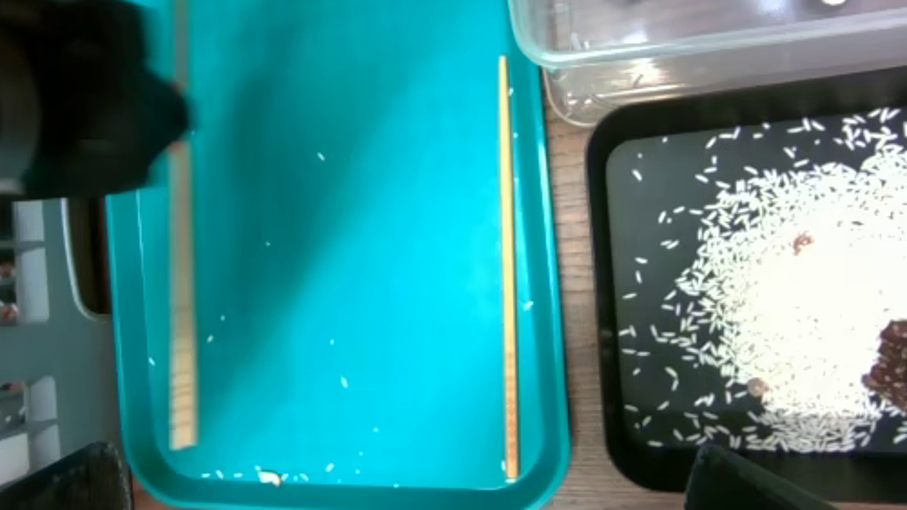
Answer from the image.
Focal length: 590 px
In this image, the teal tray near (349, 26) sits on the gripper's left.
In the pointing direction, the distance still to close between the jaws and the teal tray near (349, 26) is 32.3 cm.
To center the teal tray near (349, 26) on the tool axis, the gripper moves 3.6 cm left and 5.2 cm up.
